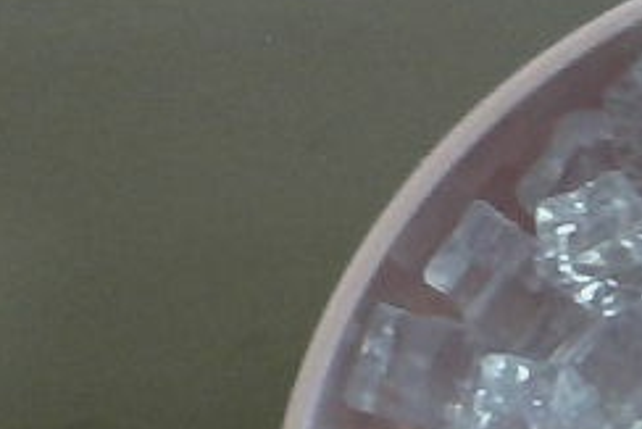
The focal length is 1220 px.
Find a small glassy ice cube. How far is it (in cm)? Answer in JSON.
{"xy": [414, 359], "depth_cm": 23.2}
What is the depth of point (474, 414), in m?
0.226
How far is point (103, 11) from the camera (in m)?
0.284
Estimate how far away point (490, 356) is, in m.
0.228
